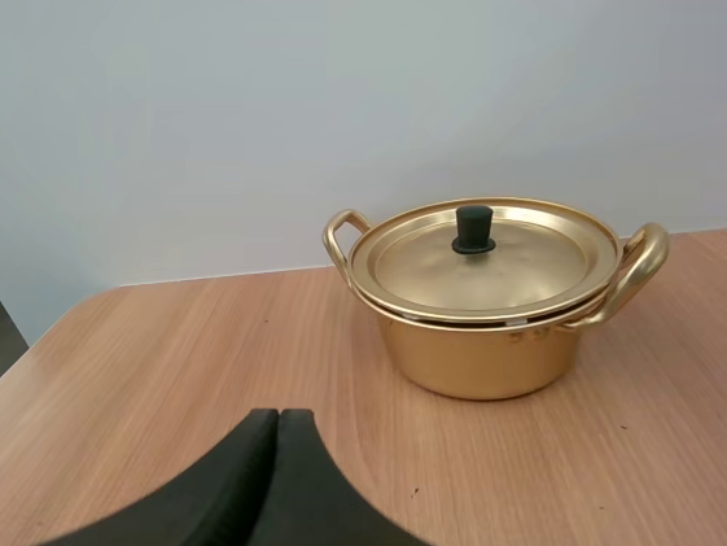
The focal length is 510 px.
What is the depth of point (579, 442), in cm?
27.5
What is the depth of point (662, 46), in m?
0.383
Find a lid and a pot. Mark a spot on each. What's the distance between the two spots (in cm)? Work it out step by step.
Lid: pixel (465, 260), depth: about 31.2 cm
Pot: pixel (486, 291), depth: about 28.4 cm
Offset across the image: about 2.0 cm
Depth offset = 31.2 - 28.4 = 2.8 cm
Total distance = sqrt(offset across the image^2 + depth offset^2) = sqrt(2.0^2 + 2.8^2) = 3.4 cm
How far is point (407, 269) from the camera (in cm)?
32.3
